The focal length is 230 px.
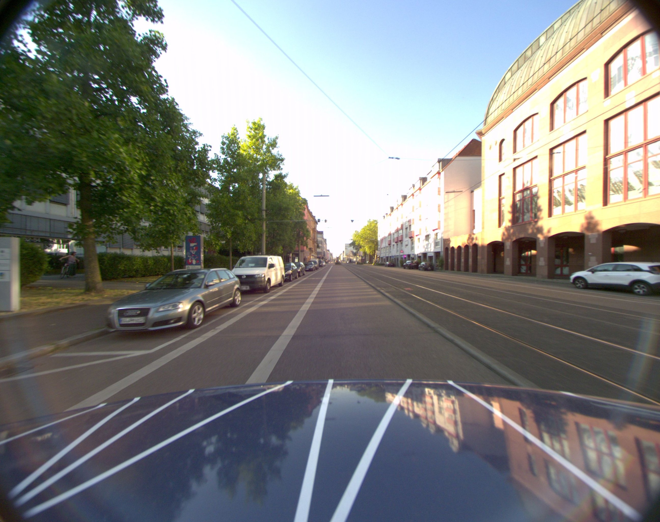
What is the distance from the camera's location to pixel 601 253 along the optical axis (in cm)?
1475

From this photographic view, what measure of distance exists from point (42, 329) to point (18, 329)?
0.56 meters

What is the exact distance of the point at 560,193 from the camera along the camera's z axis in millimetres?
17722

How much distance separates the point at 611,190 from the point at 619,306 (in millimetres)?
8306

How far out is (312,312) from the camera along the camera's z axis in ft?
24.9

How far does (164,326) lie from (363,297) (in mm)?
9112

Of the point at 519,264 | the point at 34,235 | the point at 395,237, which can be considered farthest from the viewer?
the point at 395,237

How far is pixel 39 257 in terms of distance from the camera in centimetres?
1044

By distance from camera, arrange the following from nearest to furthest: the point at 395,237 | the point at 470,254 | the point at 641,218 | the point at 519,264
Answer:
the point at 641,218 < the point at 519,264 < the point at 470,254 < the point at 395,237

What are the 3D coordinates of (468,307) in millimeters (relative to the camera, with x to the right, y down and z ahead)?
(5465, 1765, 9261)

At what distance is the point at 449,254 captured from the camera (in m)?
34.4

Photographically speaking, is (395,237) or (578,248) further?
(395,237)

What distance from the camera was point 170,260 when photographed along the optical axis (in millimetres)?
16696

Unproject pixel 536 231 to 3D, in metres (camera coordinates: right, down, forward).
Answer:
(17.24, -2.72, 19.45)

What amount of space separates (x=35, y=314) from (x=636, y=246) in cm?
2994

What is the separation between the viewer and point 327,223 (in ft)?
80.4

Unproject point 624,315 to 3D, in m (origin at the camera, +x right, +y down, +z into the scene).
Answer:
(11.25, 1.99, 8.89)

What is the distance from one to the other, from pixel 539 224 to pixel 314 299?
68.0ft

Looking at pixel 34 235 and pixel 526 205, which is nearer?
pixel 34 235

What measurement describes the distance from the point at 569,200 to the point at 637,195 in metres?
3.94

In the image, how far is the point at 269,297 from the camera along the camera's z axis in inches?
438

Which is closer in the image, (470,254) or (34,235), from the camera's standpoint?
(34,235)

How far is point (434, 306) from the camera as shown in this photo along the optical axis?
954 centimetres
